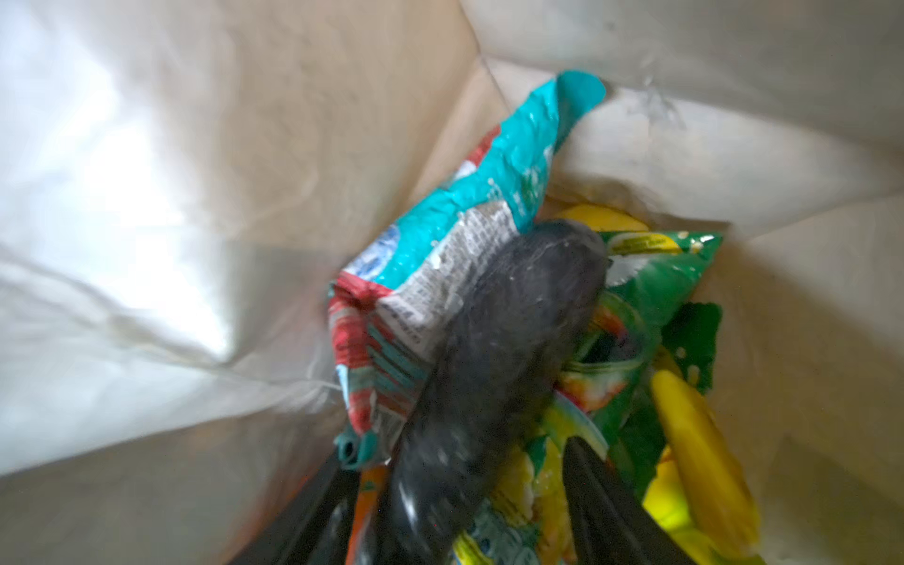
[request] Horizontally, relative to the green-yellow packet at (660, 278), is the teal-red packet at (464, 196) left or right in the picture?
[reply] left
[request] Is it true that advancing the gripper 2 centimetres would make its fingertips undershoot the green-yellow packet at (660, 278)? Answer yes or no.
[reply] yes
